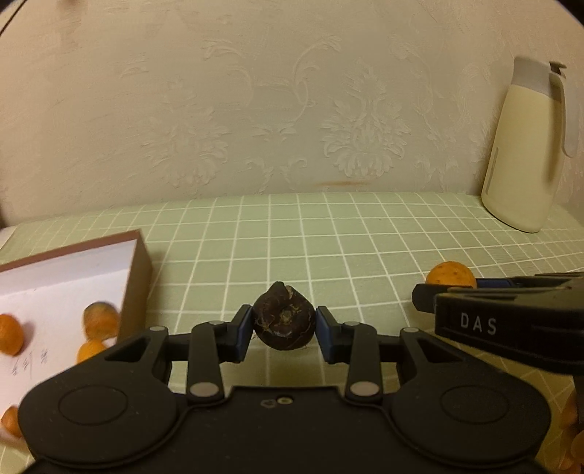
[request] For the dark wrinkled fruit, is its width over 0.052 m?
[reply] no
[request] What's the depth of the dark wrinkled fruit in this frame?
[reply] It's roughly 0.142 m from the lens.
